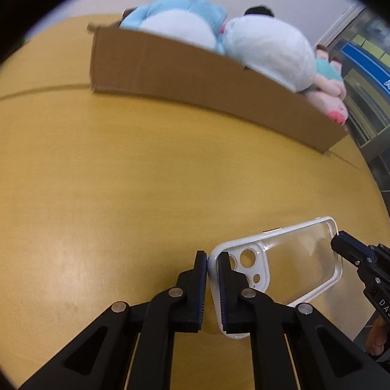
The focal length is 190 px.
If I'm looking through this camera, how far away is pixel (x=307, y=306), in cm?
Roughly 5.5 cm.
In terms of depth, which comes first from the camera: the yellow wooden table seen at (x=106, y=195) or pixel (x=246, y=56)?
The yellow wooden table seen at (x=106, y=195) is nearer the lens.
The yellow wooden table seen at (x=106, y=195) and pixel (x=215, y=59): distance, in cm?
About 17.7 cm apart.
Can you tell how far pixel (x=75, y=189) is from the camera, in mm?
127 mm or so.
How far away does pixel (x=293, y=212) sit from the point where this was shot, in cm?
That's 19.9 cm.
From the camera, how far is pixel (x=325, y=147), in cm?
30.4 cm from the camera.
